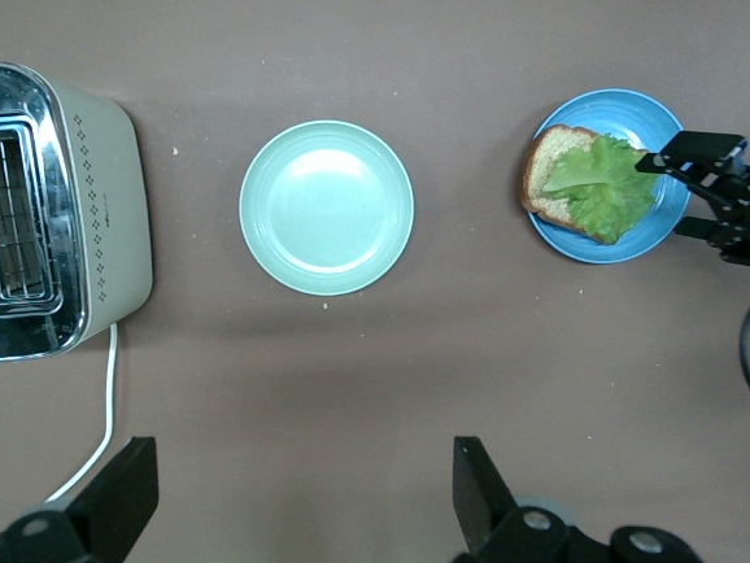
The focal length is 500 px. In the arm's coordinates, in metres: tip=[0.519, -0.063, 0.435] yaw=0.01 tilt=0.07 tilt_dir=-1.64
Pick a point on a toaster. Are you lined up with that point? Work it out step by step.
Toaster: pixel (100, 199)
Spot straight below the gripper: (332, 252)
Error right in the image ≈ -0.209 m
Error up in the image ≈ 0.071 m
Image right, in the arm's axes = (cos(yaw), sin(yaw)) = (cos(0.01), sin(0.01)) = (1.000, 0.010)
Image up, in the arm's axes = (-sin(yaw), cos(yaw)) = (-0.010, 1.000)
Move = error right × image right + error up × image up = -0.209 × (1.000, 0.010) + 0.071 × (-0.010, 1.000) = (-0.210, 0.069) m
Target = tip + move = (0.519, -0.063) + (-0.210, 0.069) = (0.309, 0.006) m
Length of the move = √((-0.210)² + 0.069²) = 0.221 m
Lined up (within 0.02 m)? 0.221 ≥ 0.02, so no
